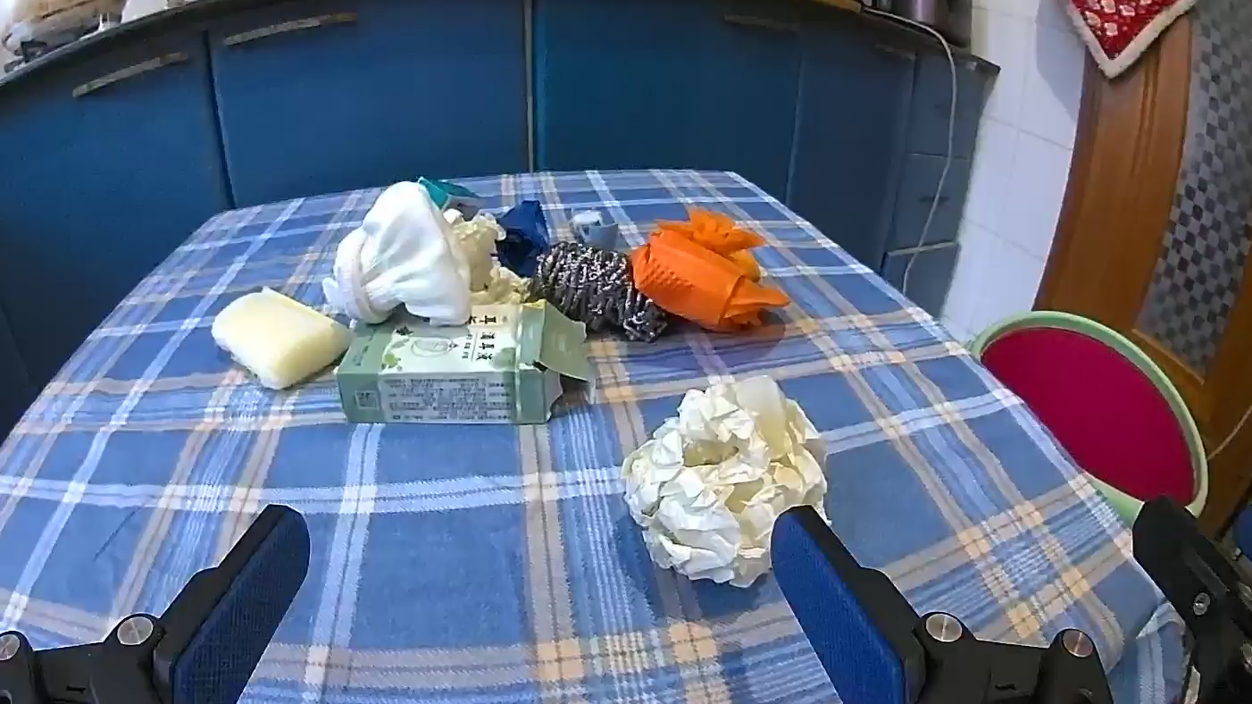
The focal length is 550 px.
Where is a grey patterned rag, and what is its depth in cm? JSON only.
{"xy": [598, 289], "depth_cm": 26.4}
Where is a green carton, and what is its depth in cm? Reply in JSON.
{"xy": [460, 374], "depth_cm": 21.1}
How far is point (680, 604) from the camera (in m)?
0.149
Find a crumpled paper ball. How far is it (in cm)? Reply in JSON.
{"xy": [723, 477], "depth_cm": 13.6}
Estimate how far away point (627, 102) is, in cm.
68.7
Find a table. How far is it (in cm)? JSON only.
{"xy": [469, 633], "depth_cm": 14.4}
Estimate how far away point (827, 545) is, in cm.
8.8
